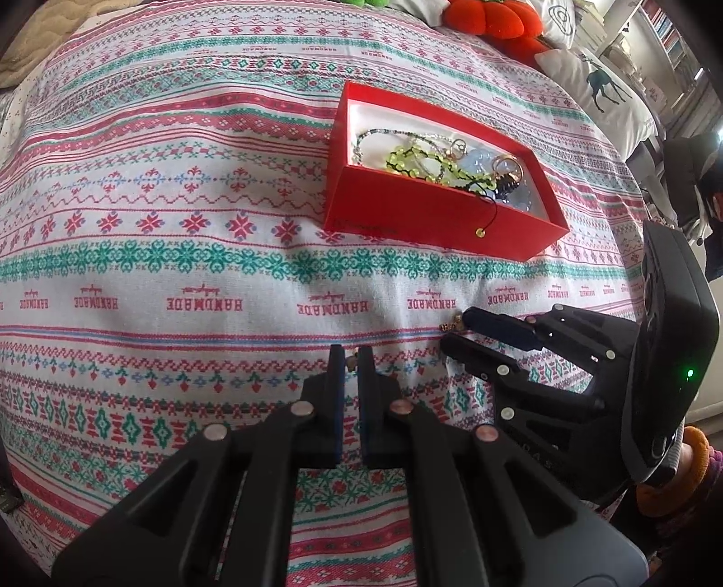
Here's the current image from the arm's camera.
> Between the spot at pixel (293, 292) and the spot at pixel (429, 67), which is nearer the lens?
The spot at pixel (293, 292).
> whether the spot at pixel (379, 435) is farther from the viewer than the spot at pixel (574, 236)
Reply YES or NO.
NO
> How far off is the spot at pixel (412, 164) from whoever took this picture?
I'd say 161 mm.
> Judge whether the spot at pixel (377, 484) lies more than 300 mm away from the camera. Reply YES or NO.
NO
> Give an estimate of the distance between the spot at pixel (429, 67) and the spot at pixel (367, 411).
Roughly 412 mm.
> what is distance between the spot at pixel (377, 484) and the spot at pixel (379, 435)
About 79 mm, straight-line.
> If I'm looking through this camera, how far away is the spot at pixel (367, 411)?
About 78 mm from the camera.
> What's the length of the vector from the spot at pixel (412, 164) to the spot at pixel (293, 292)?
That's roughly 107 mm.
